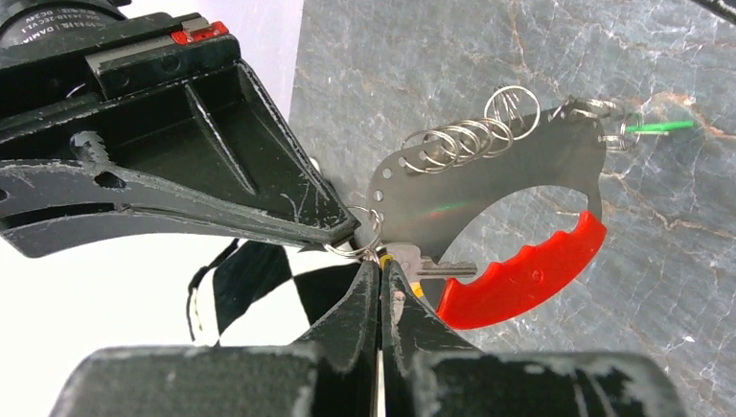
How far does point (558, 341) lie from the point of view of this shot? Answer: Approx. 37.2 cm.
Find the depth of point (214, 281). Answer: Approx. 71.7 cm.
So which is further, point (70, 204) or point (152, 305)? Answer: Point (152, 305).
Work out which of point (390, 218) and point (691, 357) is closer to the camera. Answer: Point (390, 218).
